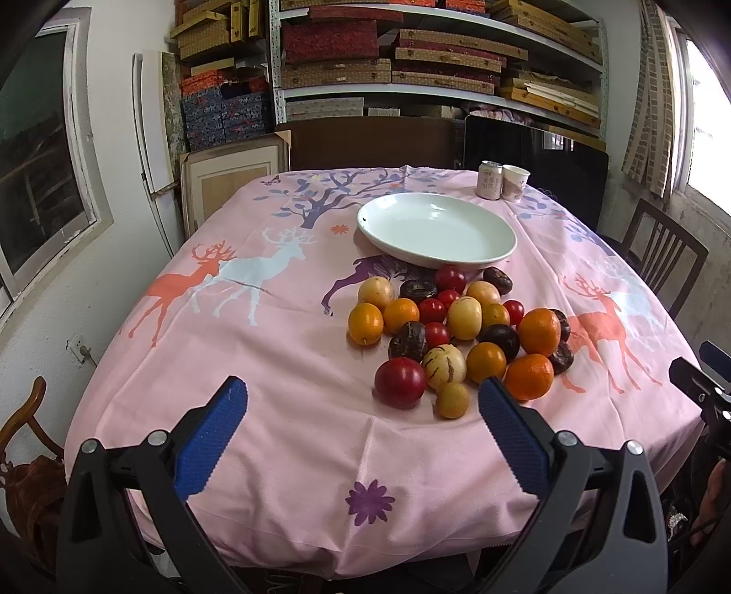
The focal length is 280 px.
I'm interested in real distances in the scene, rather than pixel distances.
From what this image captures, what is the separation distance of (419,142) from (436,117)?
17.9 cm

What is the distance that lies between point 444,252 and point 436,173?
486 mm

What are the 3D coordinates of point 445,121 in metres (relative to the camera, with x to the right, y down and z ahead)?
(0.416, -0.895, 1.150)

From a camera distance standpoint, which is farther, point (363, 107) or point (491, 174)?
point (363, 107)

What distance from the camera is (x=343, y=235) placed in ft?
1.49

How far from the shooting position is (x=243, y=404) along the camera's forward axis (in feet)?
0.34

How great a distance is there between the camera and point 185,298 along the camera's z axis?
321 mm

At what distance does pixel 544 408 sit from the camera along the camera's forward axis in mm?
199

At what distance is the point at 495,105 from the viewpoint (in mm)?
1099

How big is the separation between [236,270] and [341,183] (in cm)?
42.8

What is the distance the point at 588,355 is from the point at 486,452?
18.4cm

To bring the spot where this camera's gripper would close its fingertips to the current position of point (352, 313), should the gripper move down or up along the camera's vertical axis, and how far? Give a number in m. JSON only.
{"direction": "up", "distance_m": 0.023}

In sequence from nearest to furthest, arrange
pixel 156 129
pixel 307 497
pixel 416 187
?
1. pixel 307 497
2. pixel 416 187
3. pixel 156 129

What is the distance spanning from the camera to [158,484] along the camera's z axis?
4.3cm

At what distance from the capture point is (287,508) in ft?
0.48

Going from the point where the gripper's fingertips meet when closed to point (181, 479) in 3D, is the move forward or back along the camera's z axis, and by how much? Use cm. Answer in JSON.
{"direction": "back", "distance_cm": 7.8}

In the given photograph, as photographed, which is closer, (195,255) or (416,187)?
(195,255)

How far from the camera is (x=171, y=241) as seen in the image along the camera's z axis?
51.74 inches

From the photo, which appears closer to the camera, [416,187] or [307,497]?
[307,497]

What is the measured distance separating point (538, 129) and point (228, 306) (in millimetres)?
1557

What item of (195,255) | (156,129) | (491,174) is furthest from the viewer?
(156,129)

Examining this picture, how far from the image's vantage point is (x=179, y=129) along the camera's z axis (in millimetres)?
1158

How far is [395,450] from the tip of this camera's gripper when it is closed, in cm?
8.2

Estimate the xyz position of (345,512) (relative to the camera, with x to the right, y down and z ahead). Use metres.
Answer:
(-0.011, 0.136, 0.143)

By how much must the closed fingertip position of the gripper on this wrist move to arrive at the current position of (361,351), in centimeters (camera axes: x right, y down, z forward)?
(0.0, 1.4, 14.0)

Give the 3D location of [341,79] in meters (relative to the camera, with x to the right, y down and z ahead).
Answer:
(-0.096, -1.058, 1.037)

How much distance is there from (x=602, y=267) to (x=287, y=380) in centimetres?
55.5
